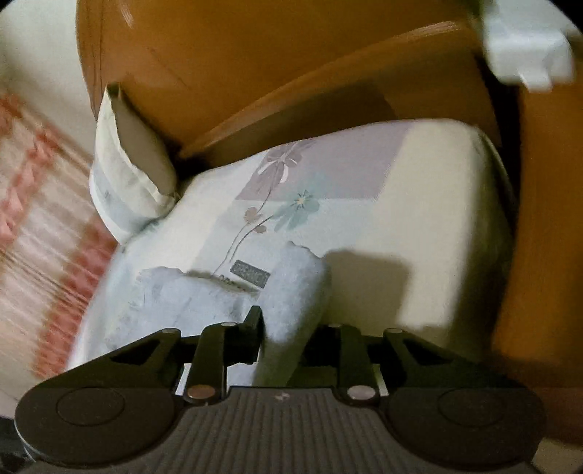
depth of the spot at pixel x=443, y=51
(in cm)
Approximately 11.8 cm.
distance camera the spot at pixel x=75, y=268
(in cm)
Estimated at 188.1 cm.
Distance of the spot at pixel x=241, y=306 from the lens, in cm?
Looks like 16.5 cm.
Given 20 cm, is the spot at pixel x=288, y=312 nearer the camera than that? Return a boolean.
True
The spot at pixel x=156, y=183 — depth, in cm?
It's 57.2 cm away.
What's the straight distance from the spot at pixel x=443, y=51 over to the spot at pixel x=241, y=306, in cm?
~21.5 cm
